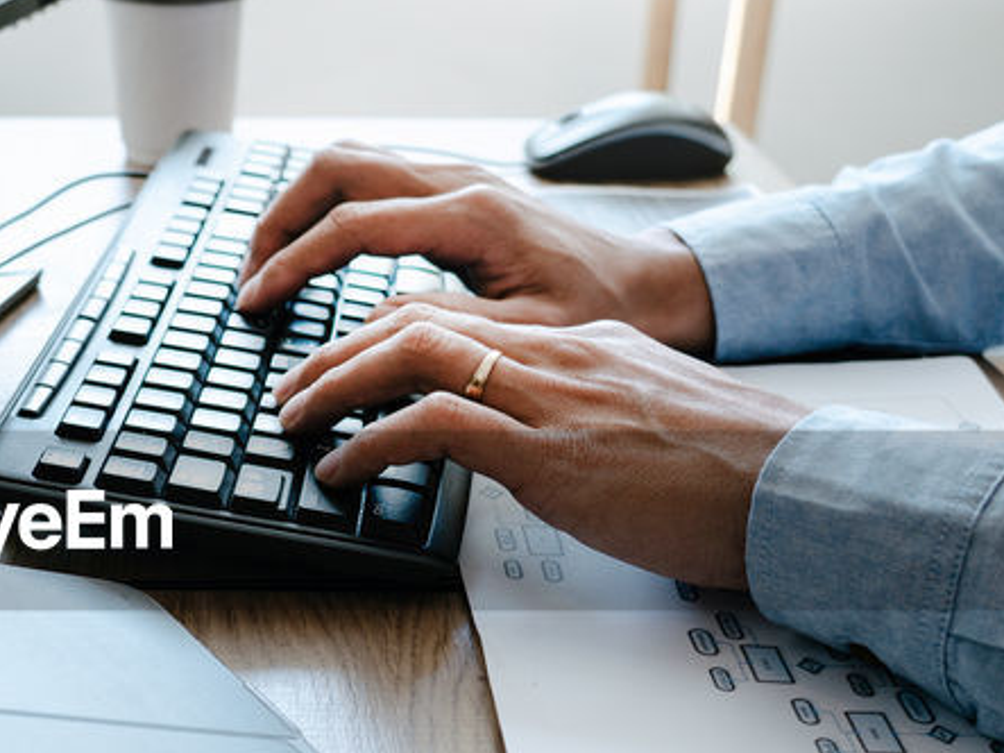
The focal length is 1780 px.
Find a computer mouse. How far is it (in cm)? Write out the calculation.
Pixel: (628, 144)
Edges: (526, 146), (728, 139)
Apparent span = √((728 - 526)² + (146 - 139)²) = 202 px
Actual span ≈ 10.8 cm
Depth = focal length × actual span / apparent span = 1780 × 10.8 / 202 = 95.2 cm
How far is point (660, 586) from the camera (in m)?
0.572
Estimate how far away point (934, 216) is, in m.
0.735
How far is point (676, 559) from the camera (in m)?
0.554
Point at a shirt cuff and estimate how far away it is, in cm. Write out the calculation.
Pixel: (873, 531)
Edges: (857, 642), (889, 416)
Apparent span = √((889 - 857)² + (642 - 416)²) = 228 px
Actual span ≈ 6.8 cm
Depth = focal length × actual span / apparent span = 1780 × 6.8 / 228 = 53.1 cm
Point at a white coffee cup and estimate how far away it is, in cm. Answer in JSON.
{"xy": [173, 46], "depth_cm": 95.7}
